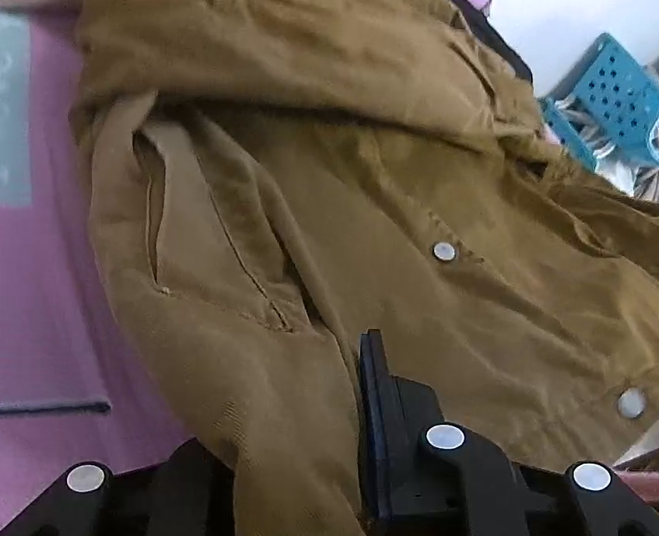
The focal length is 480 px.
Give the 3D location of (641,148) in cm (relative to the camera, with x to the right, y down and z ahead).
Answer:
(62.3, -22.5, 79.0)

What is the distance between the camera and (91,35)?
0.682 feet

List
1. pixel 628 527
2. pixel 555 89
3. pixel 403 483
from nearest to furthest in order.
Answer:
1. pixel 628 527
2. pixel 403 483
3. pixel 555 89

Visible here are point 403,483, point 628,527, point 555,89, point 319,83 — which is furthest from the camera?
point 555,89

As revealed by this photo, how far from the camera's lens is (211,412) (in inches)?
3.62

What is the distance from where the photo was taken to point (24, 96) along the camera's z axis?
0.661ft

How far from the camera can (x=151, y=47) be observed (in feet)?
0.70

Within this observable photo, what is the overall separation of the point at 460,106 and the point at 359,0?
11.5 centimetres

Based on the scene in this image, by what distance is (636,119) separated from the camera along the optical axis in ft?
2.57

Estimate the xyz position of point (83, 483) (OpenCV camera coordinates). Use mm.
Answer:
(-43, 38, 70)

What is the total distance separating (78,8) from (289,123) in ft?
0.53

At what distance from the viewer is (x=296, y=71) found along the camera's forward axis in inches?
10.00

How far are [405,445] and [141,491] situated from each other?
51 mm

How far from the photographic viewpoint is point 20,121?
19.4 centimetres

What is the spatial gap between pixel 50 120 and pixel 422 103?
0.784ft

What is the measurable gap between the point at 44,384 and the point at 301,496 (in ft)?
0.38

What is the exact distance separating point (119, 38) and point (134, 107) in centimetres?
4.7

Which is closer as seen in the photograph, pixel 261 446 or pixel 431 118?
pixel 261 446

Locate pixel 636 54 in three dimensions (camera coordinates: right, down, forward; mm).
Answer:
(745, -498, 899)

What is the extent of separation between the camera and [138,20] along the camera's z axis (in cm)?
21.1

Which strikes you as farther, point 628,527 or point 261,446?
point 261,446

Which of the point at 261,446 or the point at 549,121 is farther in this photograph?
the point at 549,121

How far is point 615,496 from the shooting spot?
0.208 feet
